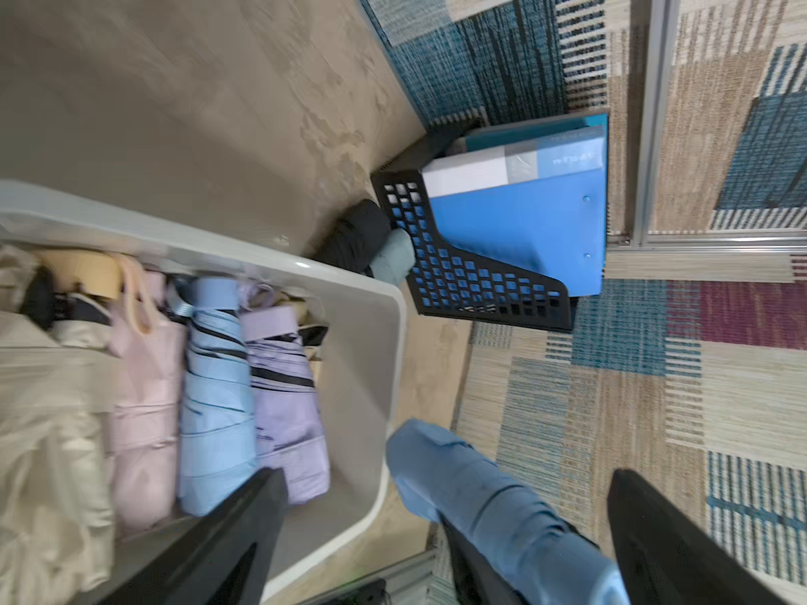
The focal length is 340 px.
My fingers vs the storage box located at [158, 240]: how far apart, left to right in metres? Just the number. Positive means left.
0.143
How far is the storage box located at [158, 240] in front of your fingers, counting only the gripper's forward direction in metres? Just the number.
0.098
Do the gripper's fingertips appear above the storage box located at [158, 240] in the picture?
no
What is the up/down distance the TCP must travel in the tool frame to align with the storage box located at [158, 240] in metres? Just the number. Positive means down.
-0.035
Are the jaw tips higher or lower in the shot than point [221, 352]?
lower
